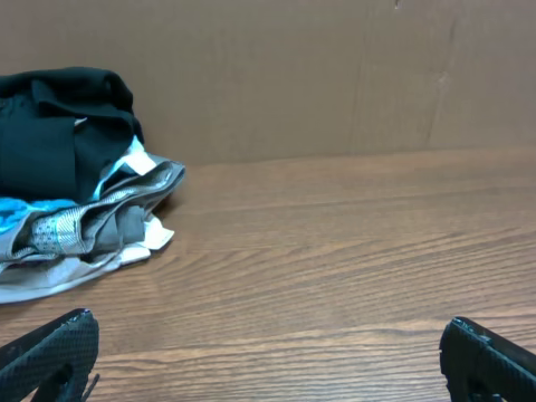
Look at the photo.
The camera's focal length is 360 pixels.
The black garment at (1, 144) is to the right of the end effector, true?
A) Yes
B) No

B

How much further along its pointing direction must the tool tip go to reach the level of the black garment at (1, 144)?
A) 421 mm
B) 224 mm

B

